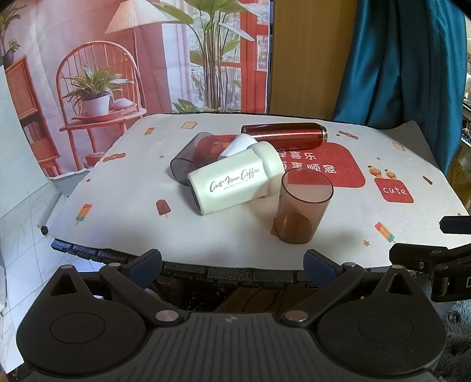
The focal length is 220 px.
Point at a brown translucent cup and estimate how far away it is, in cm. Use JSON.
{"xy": [306, 192], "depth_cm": 27.7}
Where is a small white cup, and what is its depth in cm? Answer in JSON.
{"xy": [239, 143], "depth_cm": 39.6}
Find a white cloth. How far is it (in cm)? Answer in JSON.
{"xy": [123, 190], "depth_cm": 39.0}
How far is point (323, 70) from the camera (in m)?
0.582
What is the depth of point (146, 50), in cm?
62.7
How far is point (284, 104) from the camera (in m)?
0.771
